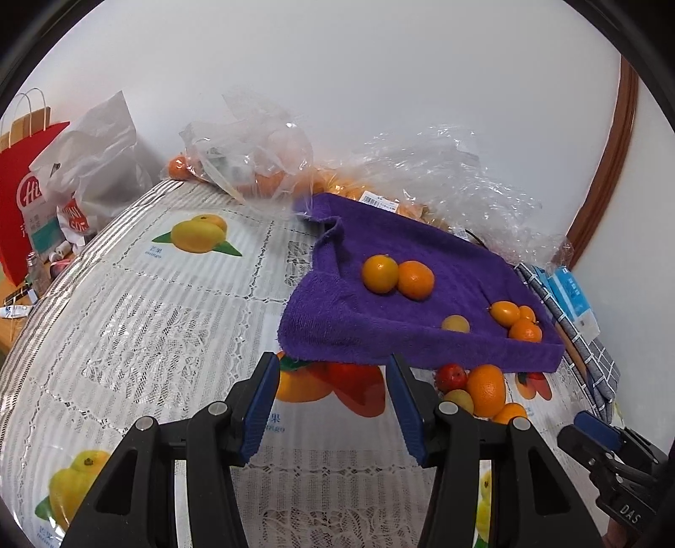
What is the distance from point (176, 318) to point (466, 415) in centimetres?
17.4

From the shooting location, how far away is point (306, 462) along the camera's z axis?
0.12 meters

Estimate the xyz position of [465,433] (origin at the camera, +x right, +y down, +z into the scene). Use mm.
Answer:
(40, 42, 62)

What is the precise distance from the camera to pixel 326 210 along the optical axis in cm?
26.2

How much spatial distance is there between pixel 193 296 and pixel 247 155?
163 millimetres

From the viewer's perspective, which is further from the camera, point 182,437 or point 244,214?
point 244,214

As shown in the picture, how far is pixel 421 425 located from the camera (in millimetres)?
71

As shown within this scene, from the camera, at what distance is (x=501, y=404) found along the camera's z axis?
0.502ft

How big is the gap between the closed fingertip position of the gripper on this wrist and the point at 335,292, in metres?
0.04

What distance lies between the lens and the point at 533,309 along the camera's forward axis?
0.29 meters

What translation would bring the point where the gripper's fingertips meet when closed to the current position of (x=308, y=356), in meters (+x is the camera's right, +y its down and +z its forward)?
(-0.016, 0.006, 0.031)

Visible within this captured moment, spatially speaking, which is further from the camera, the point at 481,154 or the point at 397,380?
the point at 481,154

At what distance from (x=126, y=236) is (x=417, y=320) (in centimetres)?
29.1

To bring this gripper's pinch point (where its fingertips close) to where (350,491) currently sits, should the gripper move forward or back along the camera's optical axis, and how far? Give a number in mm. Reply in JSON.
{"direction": "back", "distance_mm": 23}

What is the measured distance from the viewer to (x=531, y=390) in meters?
0.21

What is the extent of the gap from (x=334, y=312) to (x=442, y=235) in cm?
27.6

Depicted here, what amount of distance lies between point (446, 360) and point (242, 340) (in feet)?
0.49

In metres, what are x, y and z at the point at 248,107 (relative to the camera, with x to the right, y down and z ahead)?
(-0.082, -0.179, 0.194)

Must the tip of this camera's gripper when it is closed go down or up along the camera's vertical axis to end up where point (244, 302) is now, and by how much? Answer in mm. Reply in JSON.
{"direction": "up", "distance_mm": 28}

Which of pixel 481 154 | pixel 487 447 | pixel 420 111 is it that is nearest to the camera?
pixel 487 447

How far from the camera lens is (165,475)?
50 millimetres

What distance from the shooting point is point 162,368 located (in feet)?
0.41

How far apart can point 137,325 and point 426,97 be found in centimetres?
52.4

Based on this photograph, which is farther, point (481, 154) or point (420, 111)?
point (481, 154)

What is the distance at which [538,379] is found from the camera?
22.8 centimetres

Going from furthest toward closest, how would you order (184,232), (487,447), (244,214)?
(244,214)
(184,232)
(487,447)

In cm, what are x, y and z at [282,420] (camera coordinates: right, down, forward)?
(-2.8, 7.1, 13.0)
